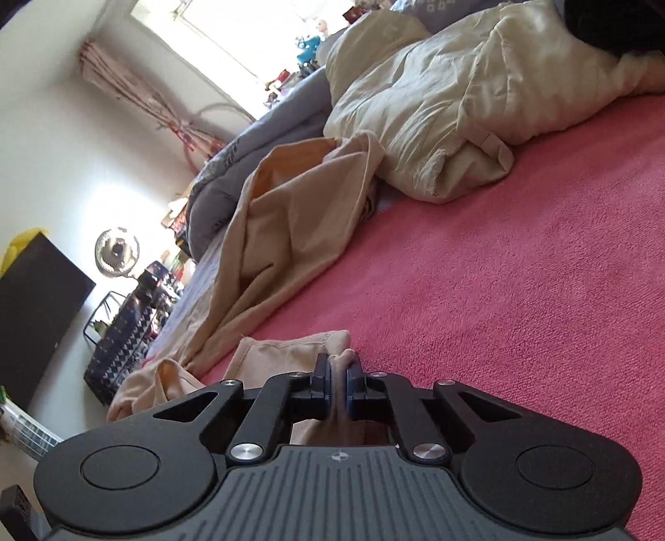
The distance from the surface at (202, 54) to the surface at (237, 73) is 37.9 cm.
In camera coordinates, the surface at (500, 403) has a depth of 7.3 cm.
The camera's distance to the surface at (244, 195) comes out to 33.0 cm.
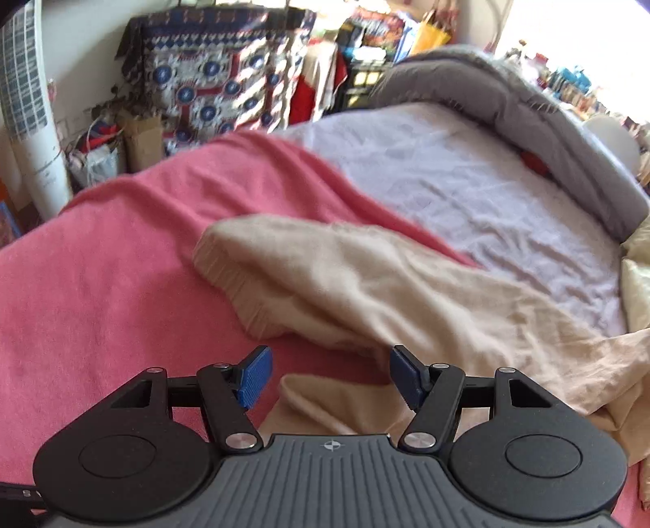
The distance from the surface at (268, 304) to the surface at (196, 300) is 6.0 cm.
In camera coordinates, the surface at (130, 194) has a depth of 23.7 cm.
The camera's distance to the surface at (509, 152) comes out to 57.2 cm.
